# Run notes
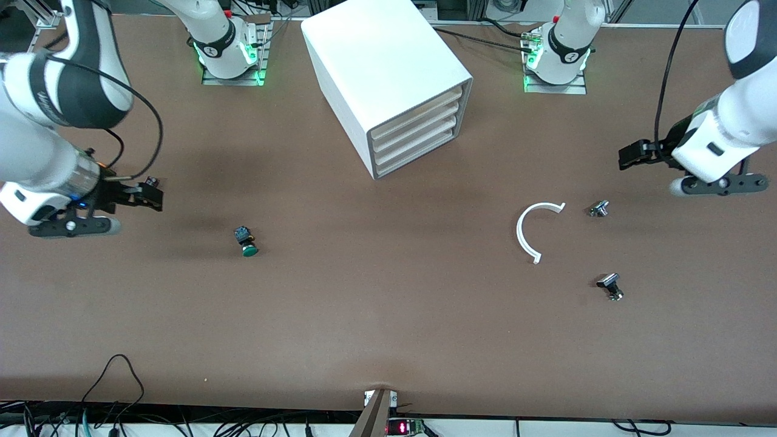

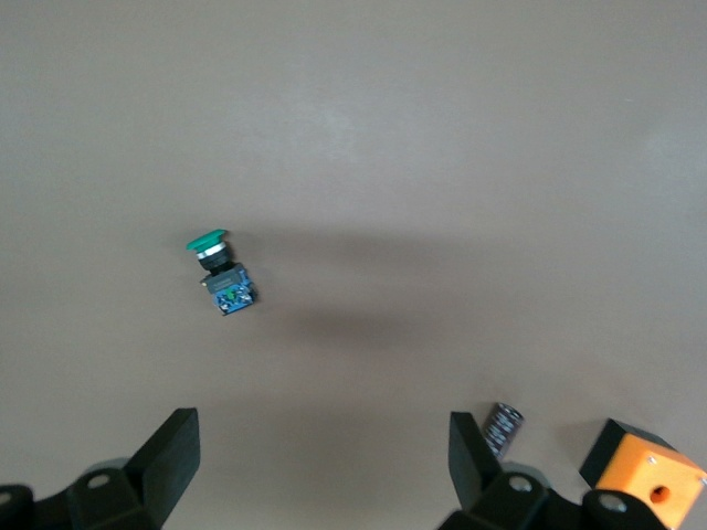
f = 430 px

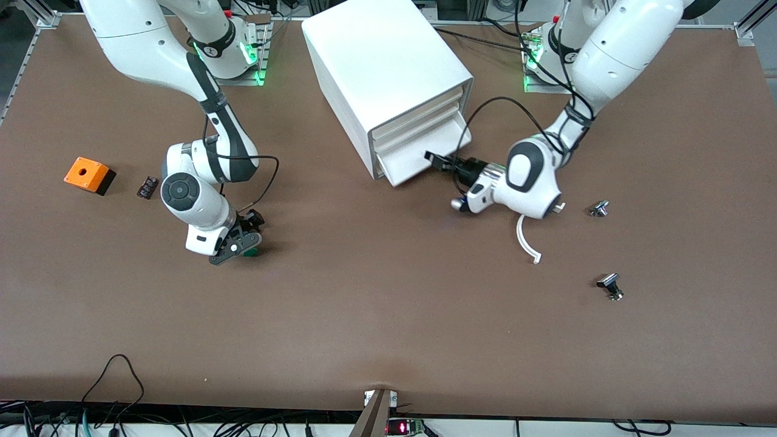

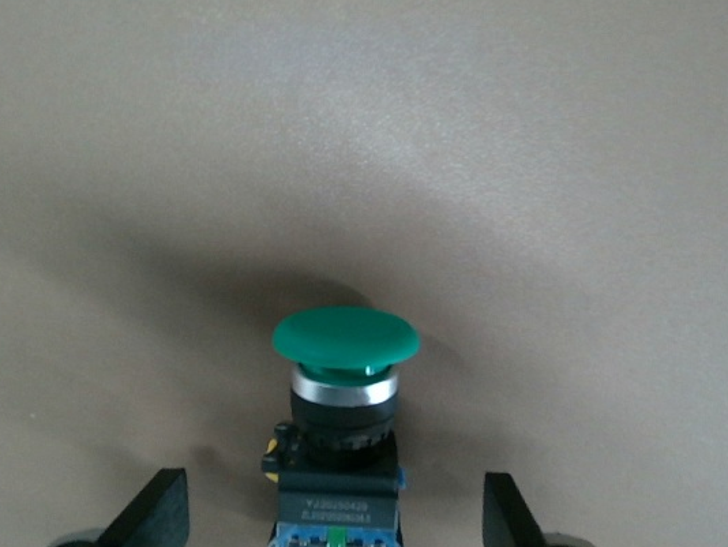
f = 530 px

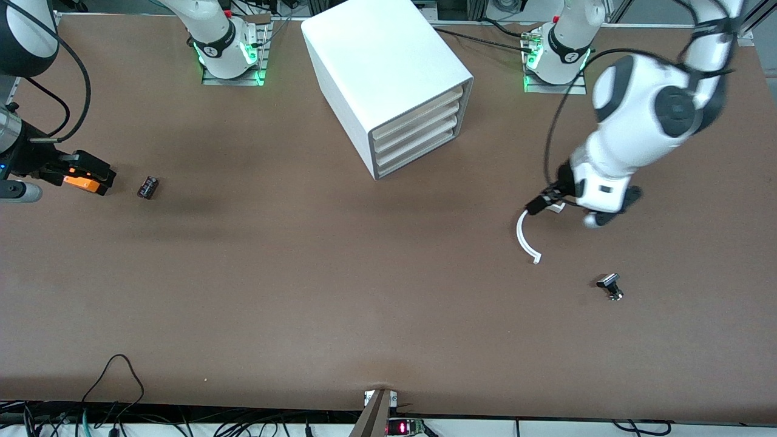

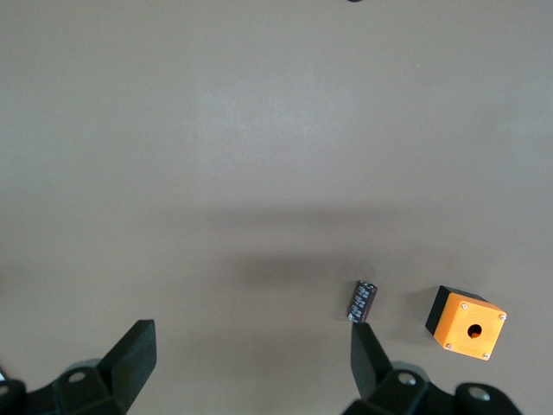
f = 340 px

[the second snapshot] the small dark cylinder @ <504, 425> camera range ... 453 mm
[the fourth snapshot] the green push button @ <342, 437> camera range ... 133 mm
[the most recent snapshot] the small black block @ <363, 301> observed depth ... 515 mm
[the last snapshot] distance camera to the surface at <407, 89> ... 496 mm
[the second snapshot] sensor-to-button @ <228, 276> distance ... 403 mm
